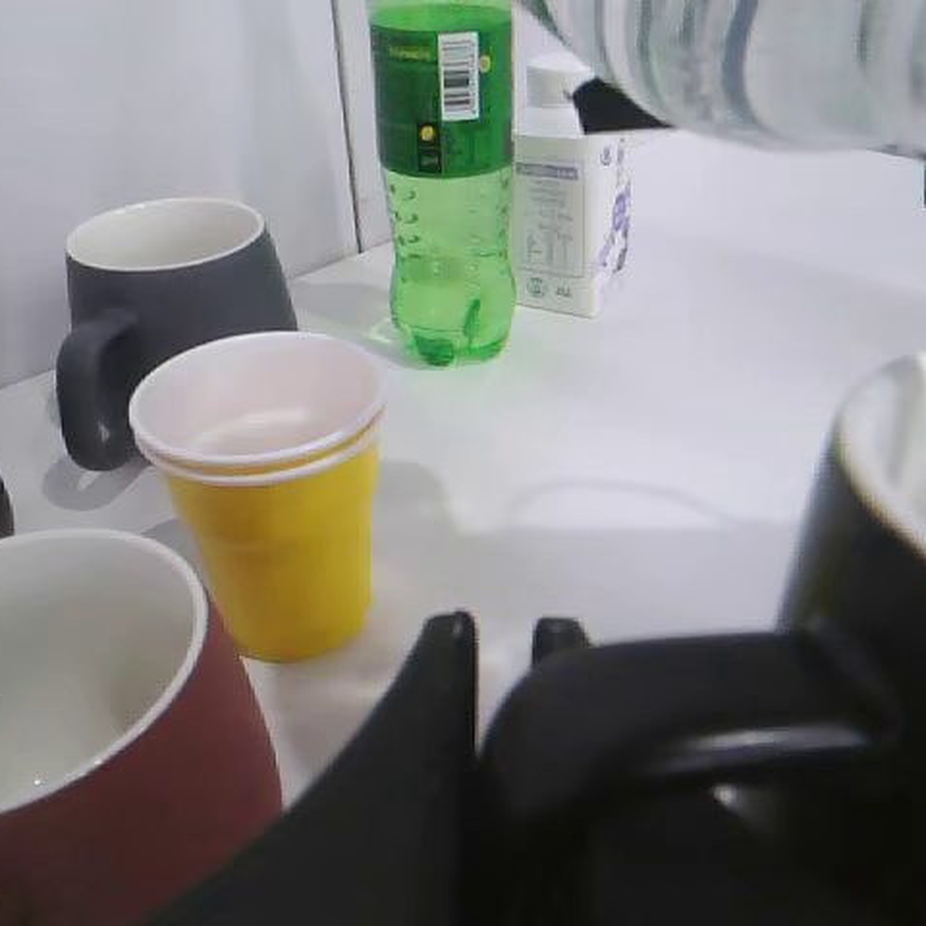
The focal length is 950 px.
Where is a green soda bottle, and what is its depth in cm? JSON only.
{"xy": [440, 172], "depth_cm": 40.3}
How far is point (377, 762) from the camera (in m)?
0.083
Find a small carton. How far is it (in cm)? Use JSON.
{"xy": [570, 184], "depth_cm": 46.4}
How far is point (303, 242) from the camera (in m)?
0.559
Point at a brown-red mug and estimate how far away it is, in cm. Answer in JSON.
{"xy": [35, 734], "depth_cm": 22.5}
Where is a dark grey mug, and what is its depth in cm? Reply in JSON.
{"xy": [161, 309], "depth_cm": 34.9}
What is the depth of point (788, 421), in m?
0.411
